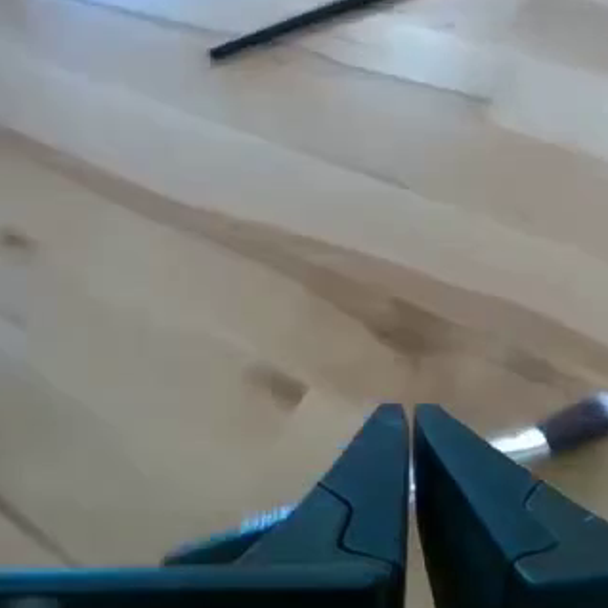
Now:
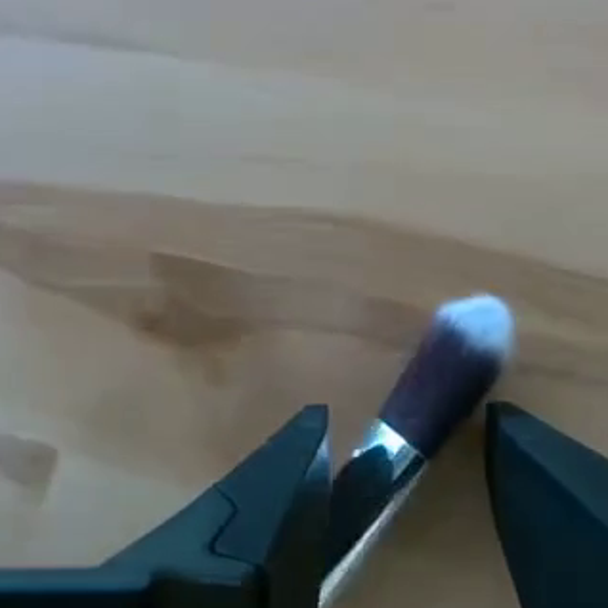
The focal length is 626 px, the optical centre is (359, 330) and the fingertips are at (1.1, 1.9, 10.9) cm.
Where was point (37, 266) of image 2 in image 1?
[320, 285]
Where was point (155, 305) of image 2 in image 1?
[390, 325]
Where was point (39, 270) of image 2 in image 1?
[321, 287]
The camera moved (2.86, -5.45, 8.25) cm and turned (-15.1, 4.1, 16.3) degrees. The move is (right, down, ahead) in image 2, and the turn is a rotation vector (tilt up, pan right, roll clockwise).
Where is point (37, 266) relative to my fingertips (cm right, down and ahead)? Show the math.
Same point in image 1: (320, 285)
Lens distortion: small
Without the rotation = (320, 285) rotated by (15.1, -4.1, -16.3) degrees = (236, 134)
Disparity in x = 236 - 37 = 199 px
Pixels from centre = 236 - 359 = -123 px
Depth = (focal length * move right - pixels from centre * move ahead) / disparity = (626 * 2.86 - (-123) * 8.25) / 199 = (1790.36 - (-1014.75)) / 199 = 2805.11 / 199 = 14.1 cm
Right of the camera = (x - centre x) * depth / focal length = (37 - 359) * 14.1 / 626 = -7.3 cm
Down from the camera = (y - centre y) * depth / focal length = (266 - 330) * 14.1 / 626 = -1.4 cm
From the fingertips = (right, down, depth) - fingertips = (-7.3, -1.4, 14.1) - (1.1, 1.9, 10.9) = (-8.4, -3.3, 3.2) cm
Would closing now pinch that exact spot? no
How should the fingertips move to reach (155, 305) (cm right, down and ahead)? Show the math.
Same point in image 1: (390, 325)
Lens distortion: small
Without the rotation = (390, 325) rotated by (15.1, -4.1, -16.3) degrees = (319, 156)
Disparity in x = 319 - 155 = 164 px
Pixels from centre = 319 - 359 = -40 px
Depth = (focal length * move right - pixels from centre * move ahead) / disparity = (626 * 2.86 - (-40) * 8.25) / 164 = (1790.36 - (-330)) / 164 = 2120.36 / 164 = 12.9 cm
Right of the camera = (x - centre x) * depth / focal length = (155 - 359) * 12.9 / 626 = -4.2 cm
Down from the camera = (y - centre y) * depth / focal length = (305 - 330) * 12.9 / 626 = -0.5 cm
From the fingertips = (right, down, depth) - fingertips = (-4.2, -0.5, 12.9) - (1.1, 1.9, 10.9) = (-5.3, -2.4, 2.0) cm
Would closing now pinch that exact spot? no
